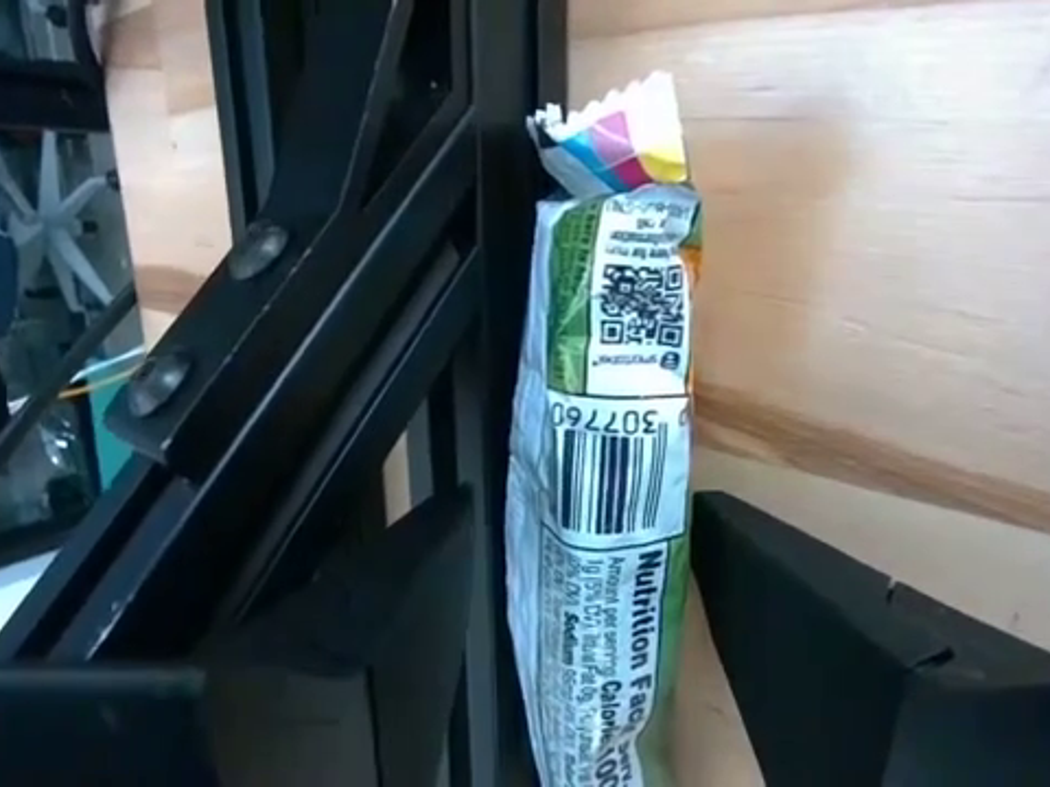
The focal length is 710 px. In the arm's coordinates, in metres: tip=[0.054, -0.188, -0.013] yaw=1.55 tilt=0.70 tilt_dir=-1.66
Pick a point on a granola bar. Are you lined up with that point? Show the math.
Granola bar: at (602, 440)
Going straight down, the gripper lands at: (602, 523)
Offset right in the picture: about 0.008 m
Offset up in the picture: about 0.020 m
Picture right, in the arm's axes = (cos(yaw), sin(yaw)) = (cos(1.55), sin(1.55)) = (0.021, 1.000)
Picture up, in the arm's axes = (-sin(yaw), cos(yaw)) = (-1.000, 0.021)
Move = offset right * picture right + offset up * picture up = 0.008 * (0.021, 1.000) + 0.020 * (-1.000, 0.021) = (-0.020, 0.008) m
Target = tip + move = (0.054, -0.188) + (-0.020, 0.008) = (0.034, -0.180) m
Length of the move = sqrt((-0.020)^2 + 0.008^2) = 0.022 m
Lined up (within 0.02 m)? 0.022 >= 0.02, so no
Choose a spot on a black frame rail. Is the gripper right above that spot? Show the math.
Black frame rail: at (359, 329)
Going straight down, the gripper lands at: (602, 523)
Offset right in the picture: about -0.026 m
Offset up in the picture: about 0.031 m
Picture right, in the arm's axes = (cos(yaw), sin(yaw)) = (cos(1.55), sin(1.55)) = (0.021, 1.000)
Picture up, in the arm's axes = (-sin(yaw), cos(yaw)) = (-1.000, 0.021)
Move = offset right * picture right + offset up * picture up = -0.026 * (0.021, 1.000) + 0.031 * (-1.000, 0.021) = (-0.032, -0.025) m
Target = tip + move = (0.054, -0.188) + (-0.032, -0.025) = (0.022, -0.213) m
Length of the move = sqrt((-0.032)^2 + (-0.025)^2) = 0.041 m
Lined up (within 0.02 m)? 0.041 >= 0.02, so no
